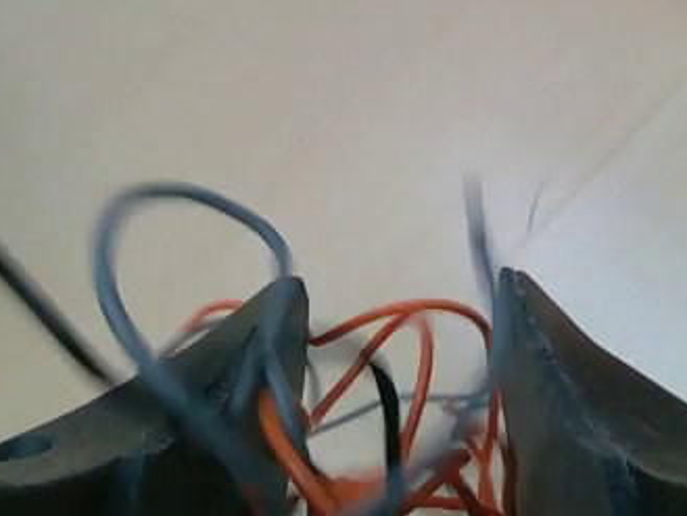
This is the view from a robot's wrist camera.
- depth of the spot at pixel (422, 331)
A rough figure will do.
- Close to 26 cm.
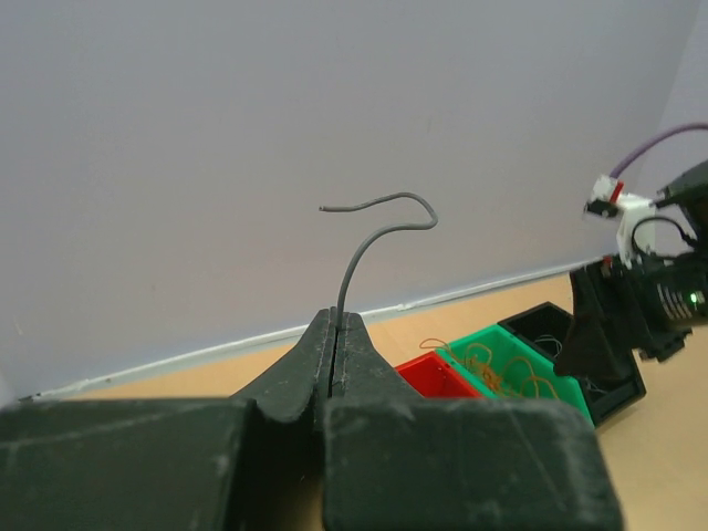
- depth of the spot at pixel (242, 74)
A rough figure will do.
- Close to 53 cm.
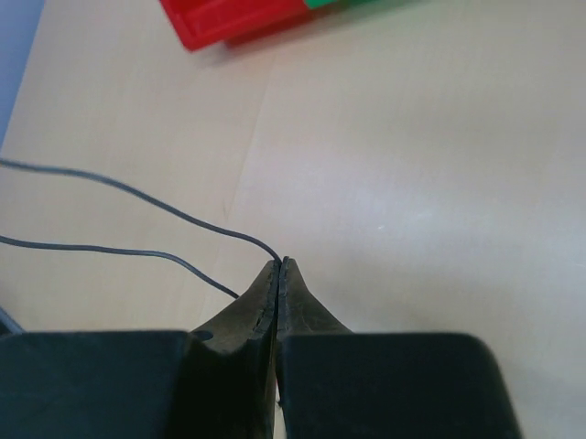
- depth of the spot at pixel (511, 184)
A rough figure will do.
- Close to 19 cm.
